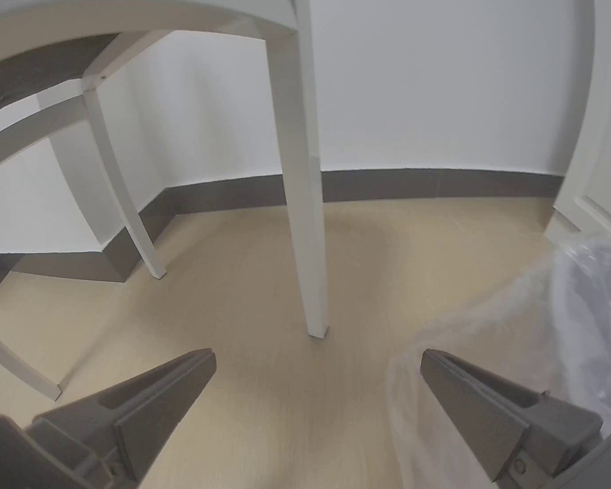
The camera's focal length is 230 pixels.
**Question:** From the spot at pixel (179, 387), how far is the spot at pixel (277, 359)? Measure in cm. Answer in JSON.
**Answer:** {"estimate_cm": 26.7}

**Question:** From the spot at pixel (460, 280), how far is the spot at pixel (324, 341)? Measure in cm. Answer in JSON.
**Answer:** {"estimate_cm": 28.1}

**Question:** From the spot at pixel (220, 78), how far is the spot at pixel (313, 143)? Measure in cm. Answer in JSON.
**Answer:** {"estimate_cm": 45.9}

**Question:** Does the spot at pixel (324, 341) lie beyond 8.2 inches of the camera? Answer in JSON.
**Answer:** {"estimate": true}

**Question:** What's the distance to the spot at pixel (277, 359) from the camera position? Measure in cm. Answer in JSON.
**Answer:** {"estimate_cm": 30.9}

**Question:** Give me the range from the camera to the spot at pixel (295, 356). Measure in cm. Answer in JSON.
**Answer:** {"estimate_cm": 31.1}

